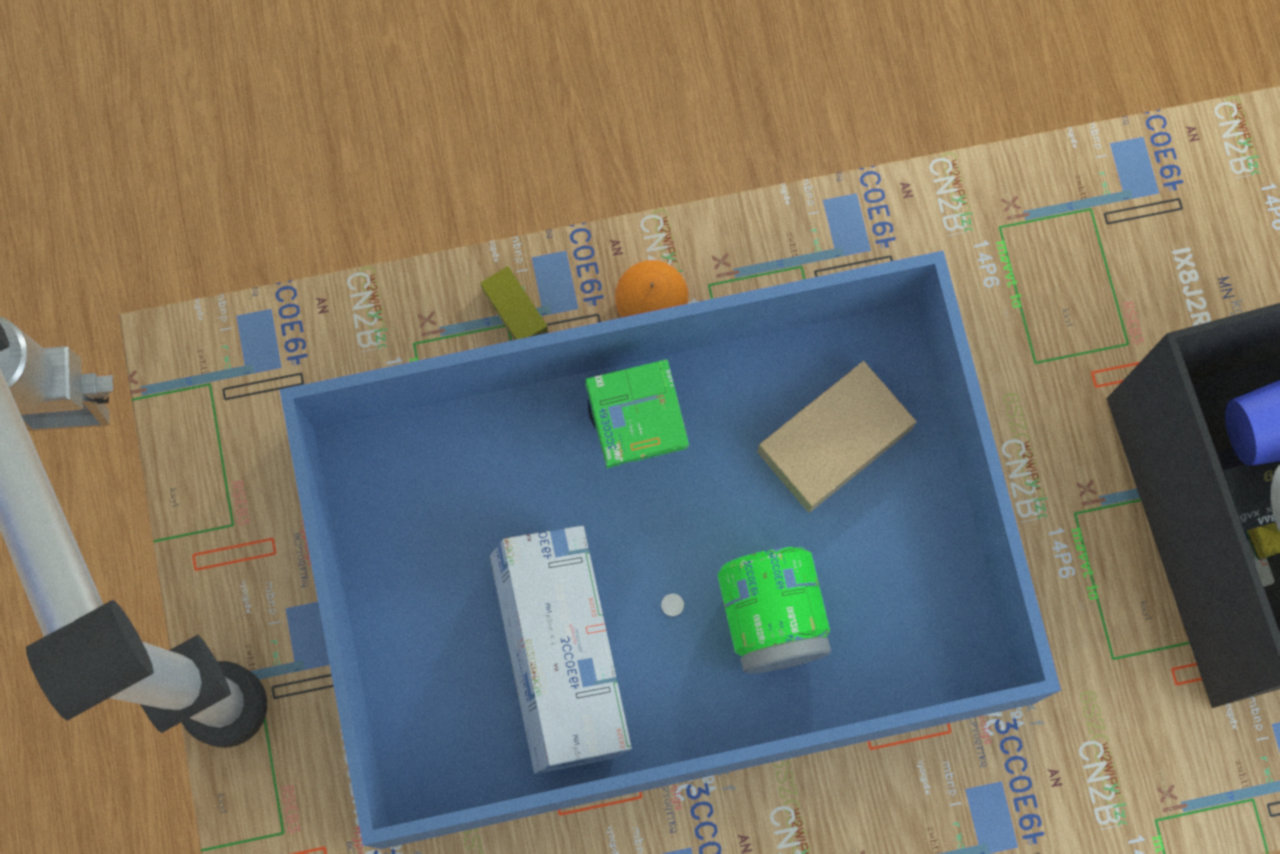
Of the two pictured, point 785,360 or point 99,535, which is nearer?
point 785,360

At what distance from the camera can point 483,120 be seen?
2779 millimetres

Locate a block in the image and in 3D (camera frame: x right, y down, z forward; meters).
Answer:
(513,305), at (-0.118, -0.114, 1.873)

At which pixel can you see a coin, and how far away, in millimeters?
[672, 605], 1825 millimeters

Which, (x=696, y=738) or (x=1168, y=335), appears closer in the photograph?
(x=1168, y=335)

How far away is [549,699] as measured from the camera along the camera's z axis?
1.727 m

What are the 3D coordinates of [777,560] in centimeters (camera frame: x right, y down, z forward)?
(12.0, 11.7, 175.0)

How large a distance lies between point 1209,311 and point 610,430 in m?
0.590

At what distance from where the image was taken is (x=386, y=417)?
1868 millimetres

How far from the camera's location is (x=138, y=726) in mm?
2585

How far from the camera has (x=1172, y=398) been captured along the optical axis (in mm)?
1690

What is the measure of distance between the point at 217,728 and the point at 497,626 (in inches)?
10.37

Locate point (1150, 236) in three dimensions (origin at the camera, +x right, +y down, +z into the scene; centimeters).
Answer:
(48.8, -18.2, 191.3)

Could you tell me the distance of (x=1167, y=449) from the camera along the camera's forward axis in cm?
173.8

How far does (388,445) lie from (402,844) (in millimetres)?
364

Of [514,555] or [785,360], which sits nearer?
[514,555]

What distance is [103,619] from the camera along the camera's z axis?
4.275ft

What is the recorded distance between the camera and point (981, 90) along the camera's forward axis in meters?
2.790

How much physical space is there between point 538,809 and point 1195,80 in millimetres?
1603
